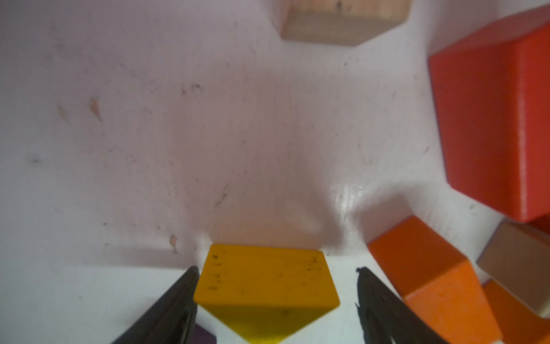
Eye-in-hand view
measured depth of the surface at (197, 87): 7 centimeters
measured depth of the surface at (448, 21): 7 centimeters
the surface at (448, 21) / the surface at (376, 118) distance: 4 centimeters
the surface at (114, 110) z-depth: 7 centimeters
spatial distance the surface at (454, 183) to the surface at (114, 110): 15 centimeters
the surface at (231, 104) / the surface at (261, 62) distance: 2 centimeters
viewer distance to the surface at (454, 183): 9 centimeters
